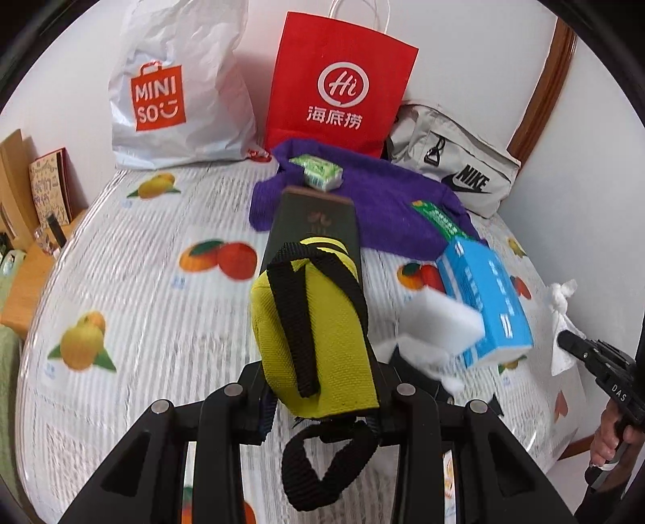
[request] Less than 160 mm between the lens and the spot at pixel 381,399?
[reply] Yes
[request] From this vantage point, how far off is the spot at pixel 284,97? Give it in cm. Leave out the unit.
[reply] 33
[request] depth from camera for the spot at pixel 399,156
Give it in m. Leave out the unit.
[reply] 0.46
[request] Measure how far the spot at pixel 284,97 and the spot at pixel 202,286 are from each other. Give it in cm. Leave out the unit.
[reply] 33
